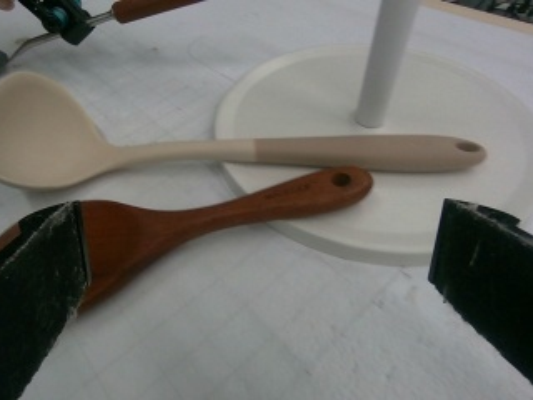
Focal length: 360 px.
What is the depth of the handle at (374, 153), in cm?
19.7
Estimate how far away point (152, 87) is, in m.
0.311
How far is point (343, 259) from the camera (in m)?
0.189
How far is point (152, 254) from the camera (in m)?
0.179
